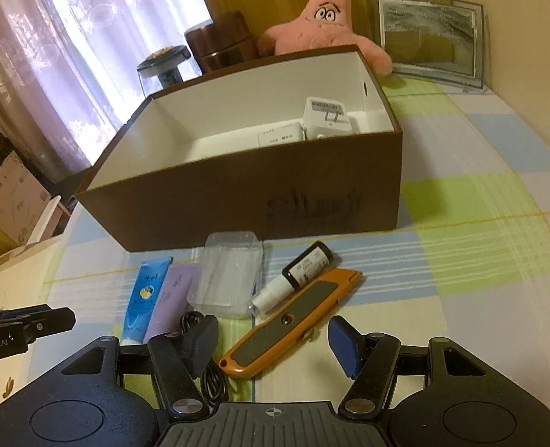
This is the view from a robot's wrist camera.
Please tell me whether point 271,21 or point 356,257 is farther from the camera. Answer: Point 271,21.
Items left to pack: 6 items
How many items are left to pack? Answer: 6 items
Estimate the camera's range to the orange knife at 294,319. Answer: 23.5 cm.
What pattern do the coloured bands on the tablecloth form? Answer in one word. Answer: Checkered
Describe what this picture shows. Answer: A robot gripper is over a table holding an open brown box with a white interior, with several small items such as an orange and black tool lying in front of it.
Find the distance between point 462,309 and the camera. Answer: 21.2 cm.
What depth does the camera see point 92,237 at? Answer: 41.5 cm.
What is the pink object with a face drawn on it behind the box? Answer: It is a pink plush toy that looks like a cartoon starfish.
